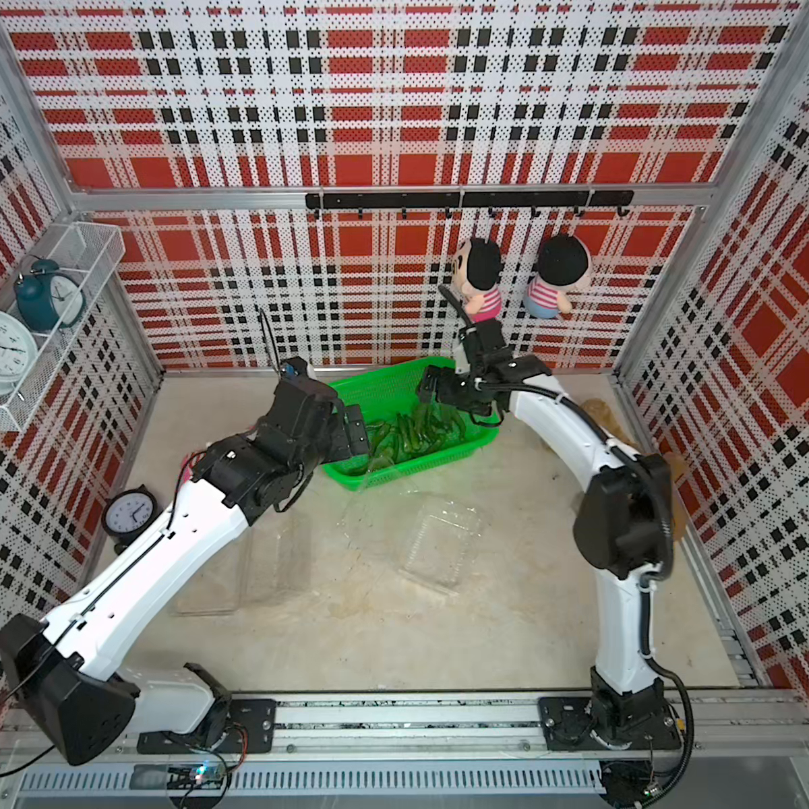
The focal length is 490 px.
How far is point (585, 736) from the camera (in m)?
0.733
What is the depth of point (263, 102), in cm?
80.9
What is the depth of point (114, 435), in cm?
110.7
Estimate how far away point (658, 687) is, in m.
0.649
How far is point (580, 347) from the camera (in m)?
1.237
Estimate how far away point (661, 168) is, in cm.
89.6
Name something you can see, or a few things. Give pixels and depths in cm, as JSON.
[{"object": "teal alarm clock", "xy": [48, 298], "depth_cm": 72.4}, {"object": "black hook rail", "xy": [532, 201], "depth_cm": 91.5}, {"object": "hanging doll striped shirt", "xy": [563, 263], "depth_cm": 94.0}, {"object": "aluminium base rail", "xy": [328, 754], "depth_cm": 73.5}]
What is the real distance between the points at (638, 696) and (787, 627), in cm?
36.7
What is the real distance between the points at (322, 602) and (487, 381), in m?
0.487
